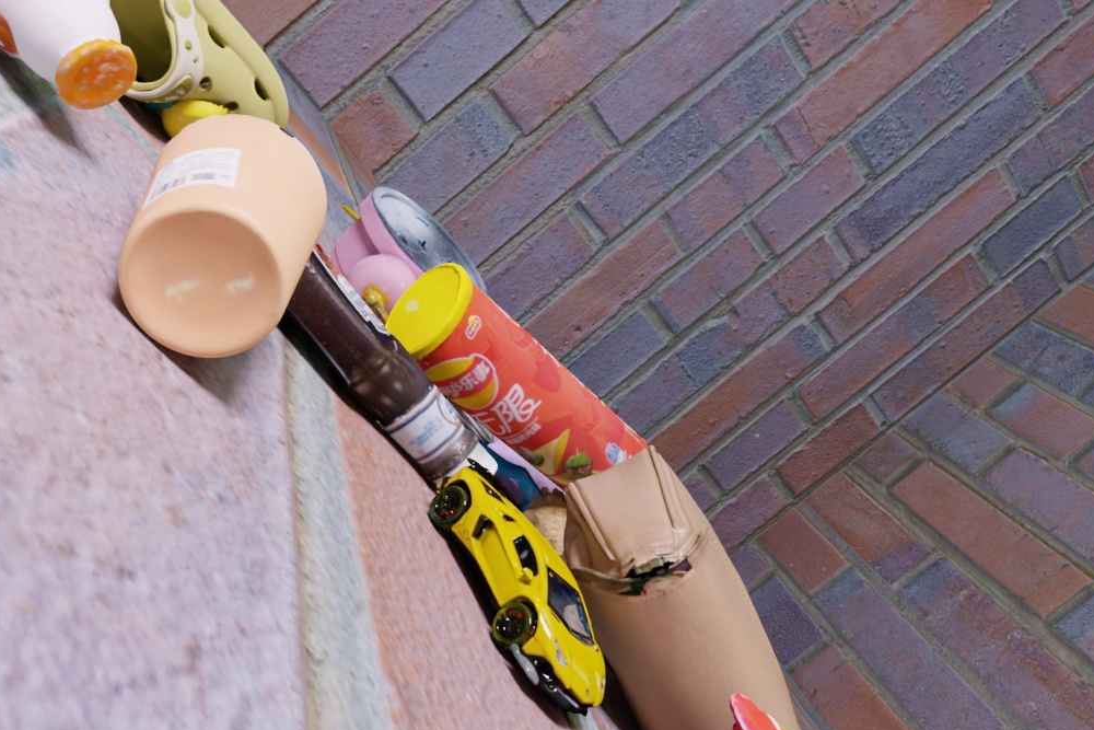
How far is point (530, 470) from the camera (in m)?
0.788
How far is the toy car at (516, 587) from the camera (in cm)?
51.5
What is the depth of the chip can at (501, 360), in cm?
68.6
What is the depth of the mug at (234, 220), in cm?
40.6
